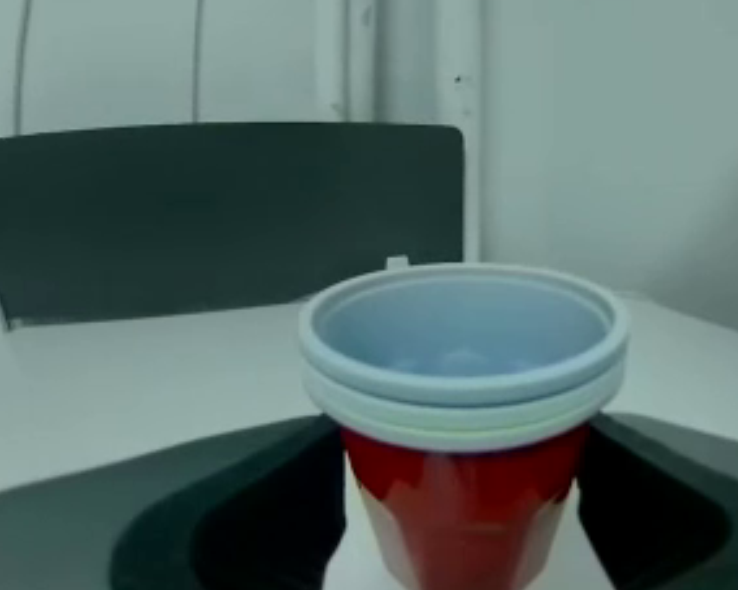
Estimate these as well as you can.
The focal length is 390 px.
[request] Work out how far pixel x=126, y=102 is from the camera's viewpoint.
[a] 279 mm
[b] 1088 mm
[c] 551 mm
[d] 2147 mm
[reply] c
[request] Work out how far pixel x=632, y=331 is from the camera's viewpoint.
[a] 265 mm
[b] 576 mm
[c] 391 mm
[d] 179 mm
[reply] c
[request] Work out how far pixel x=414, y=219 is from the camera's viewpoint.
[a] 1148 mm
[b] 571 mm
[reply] b
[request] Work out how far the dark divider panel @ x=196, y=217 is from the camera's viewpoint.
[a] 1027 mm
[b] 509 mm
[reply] b
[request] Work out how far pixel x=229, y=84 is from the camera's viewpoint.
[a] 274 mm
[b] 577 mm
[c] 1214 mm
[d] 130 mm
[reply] b
